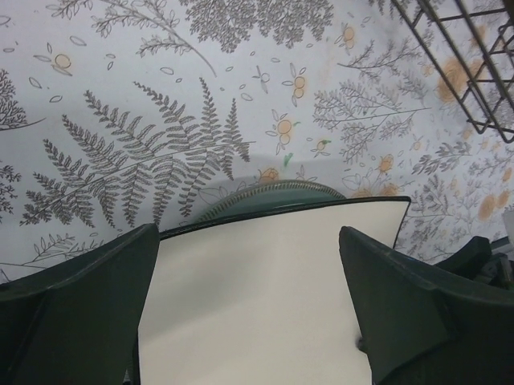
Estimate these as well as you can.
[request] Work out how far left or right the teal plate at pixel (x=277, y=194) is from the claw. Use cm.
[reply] 2.0 cm to the right
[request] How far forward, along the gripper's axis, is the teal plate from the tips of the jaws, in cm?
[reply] 5.9 cm
